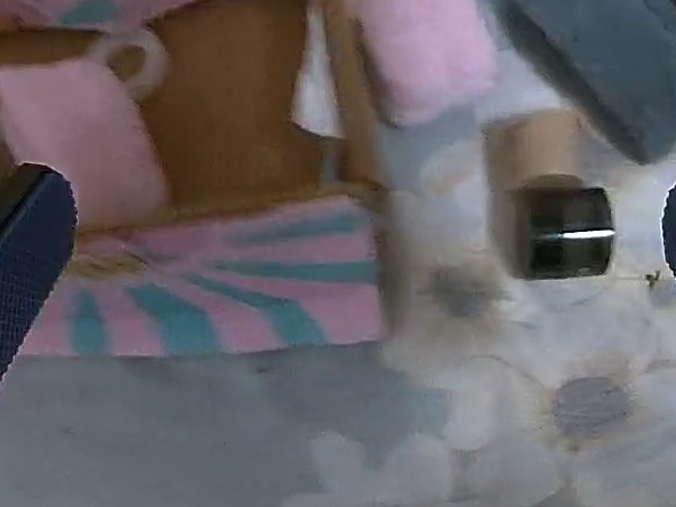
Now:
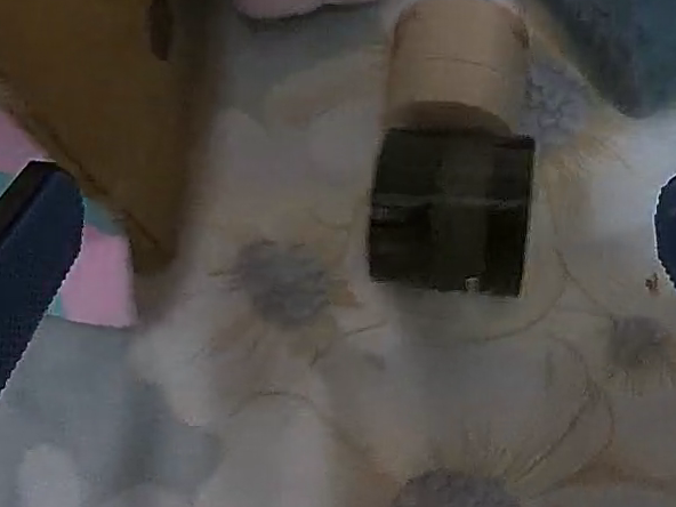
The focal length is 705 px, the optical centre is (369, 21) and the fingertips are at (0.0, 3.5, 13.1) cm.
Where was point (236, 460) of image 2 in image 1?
[462, 403]
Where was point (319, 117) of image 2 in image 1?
[455, 185]
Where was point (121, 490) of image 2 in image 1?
[398, 443]
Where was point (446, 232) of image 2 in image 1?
[570, 254]
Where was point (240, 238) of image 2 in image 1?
[428, 269]
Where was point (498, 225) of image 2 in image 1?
[597, 246]
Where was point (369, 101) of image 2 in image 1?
[480, 170]
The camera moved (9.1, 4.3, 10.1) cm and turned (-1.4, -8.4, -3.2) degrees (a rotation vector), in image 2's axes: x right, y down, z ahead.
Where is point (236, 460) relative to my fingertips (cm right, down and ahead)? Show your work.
In image 1: (462, 403)
Lens distortion: too large to triangulate
Depth by eye ≈ 13.3 cm
Right of the camera ≈ -3.0 cm
Down from the camera ≈ 9.8 cm
From the fingertips = (right, down, depth) - fingertips = (-3.0, 9.8, 13.3) - (0.0, 3.5, 13.1) = (-3.0, 6.3, 0.2) cm
Between the fingers? no
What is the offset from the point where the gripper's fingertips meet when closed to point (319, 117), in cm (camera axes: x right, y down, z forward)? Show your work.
In image 1: (455, 185)
Lens distortion: small
Without the rotation = (455, 185) rotated by (1.4, 8.4, 3.2) degrees = (553, 179)
Disparity in x = 553 - 319 = 234 px
Pixels from centre = 553 - 369 = 184 px
Depth = (focal length * move right - pixels from centre * move ahead) / disparity = (705 * 9.1 - 184 * 10.1) / 234 = (6415.5 - 1858.4) / 234 = 4557.1 / 234 = 19.5 cm
Right of the camera = (x - centre x) * depth / focal length = (319 - 369) * 19.5 / 705 = -1.4 cm
Down from the camera = (y - centre y) * depth / focal length = (117 - 21) * 19.5 / 705 = 2.7 cm
From the fingertips = (right, down, depth) - fingertips = (-1.4, 2.7, 19.5) - (0.0, 3.5, 13.1) = (-1.4, -0.8, 6.4) cm
Between the fingers? no
